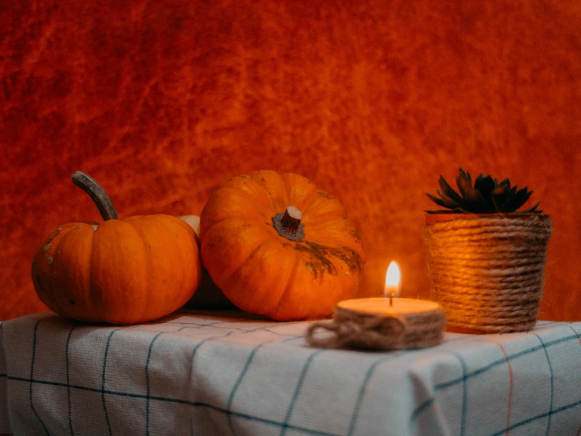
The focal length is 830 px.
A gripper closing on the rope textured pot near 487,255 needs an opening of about 7.0 cm.
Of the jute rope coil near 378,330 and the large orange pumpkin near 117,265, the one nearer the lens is the jute rope coil.
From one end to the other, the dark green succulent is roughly 6.7 cm.
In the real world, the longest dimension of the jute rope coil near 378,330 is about 7.2 cm.
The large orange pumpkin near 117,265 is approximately 10.6 cm in width.
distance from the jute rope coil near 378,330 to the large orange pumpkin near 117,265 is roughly 17.8 cm
